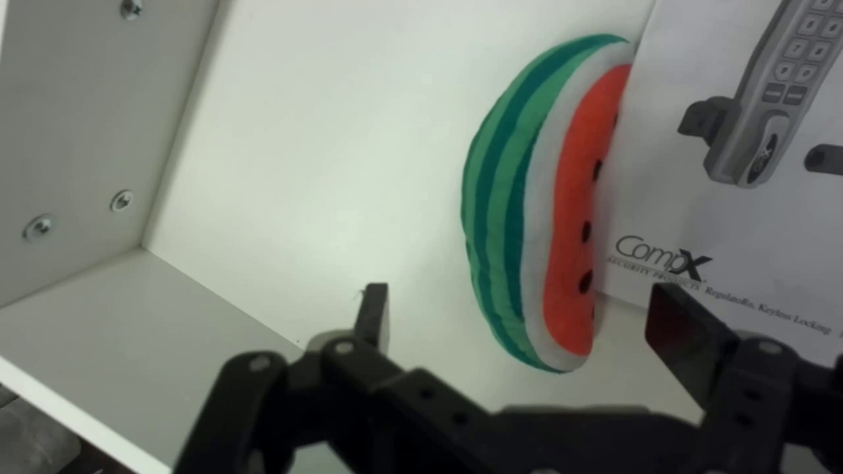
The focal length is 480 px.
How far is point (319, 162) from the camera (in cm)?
22.8
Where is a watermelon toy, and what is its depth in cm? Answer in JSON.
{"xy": [526, 210], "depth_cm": 15.3}
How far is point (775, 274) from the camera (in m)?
0.194
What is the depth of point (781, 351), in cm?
11.4
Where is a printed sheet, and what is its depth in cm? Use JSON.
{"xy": [730, 218], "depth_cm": 18.9}
